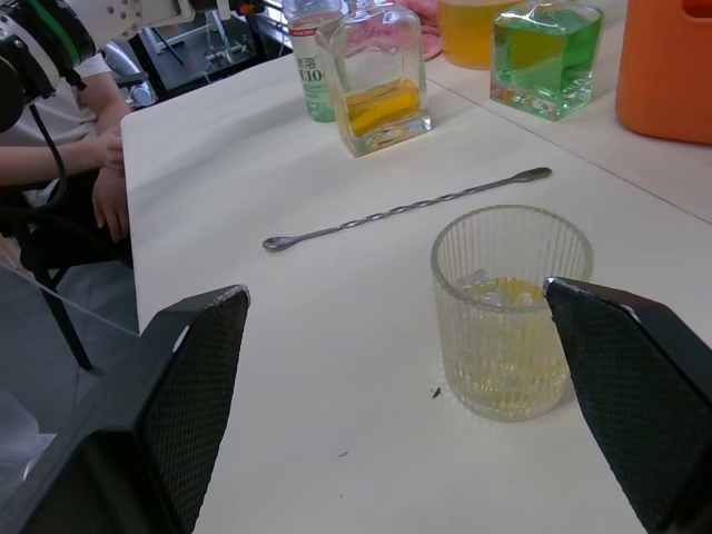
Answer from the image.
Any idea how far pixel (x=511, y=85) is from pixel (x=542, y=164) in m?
Approximately 0.116 metres.

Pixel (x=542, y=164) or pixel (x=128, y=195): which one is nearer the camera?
Pixel (x=542, y=164).

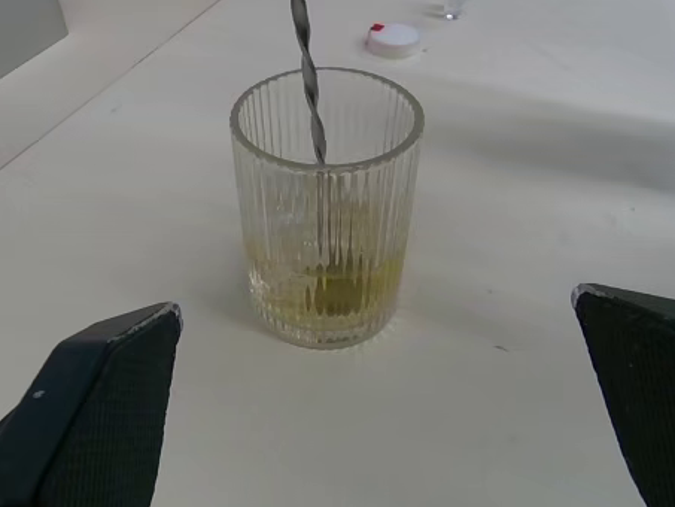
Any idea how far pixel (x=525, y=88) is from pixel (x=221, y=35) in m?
Approximately 0.235 metres.

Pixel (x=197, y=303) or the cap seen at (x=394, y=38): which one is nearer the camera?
Pixel (x=197, y=303).

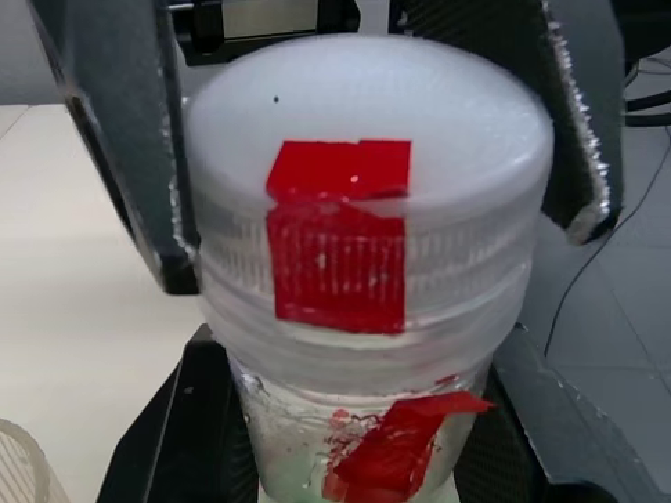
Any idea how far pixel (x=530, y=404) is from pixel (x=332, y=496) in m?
Approximately 0.025 metres.

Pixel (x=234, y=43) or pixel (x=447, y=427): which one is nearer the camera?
Pixel (x=447, y=427).

